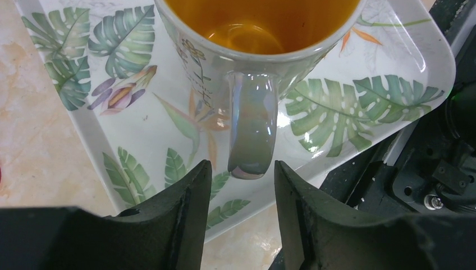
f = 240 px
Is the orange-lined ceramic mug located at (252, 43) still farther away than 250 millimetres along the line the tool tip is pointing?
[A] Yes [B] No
[B] No
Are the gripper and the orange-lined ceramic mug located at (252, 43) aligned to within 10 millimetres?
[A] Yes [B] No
[B] No
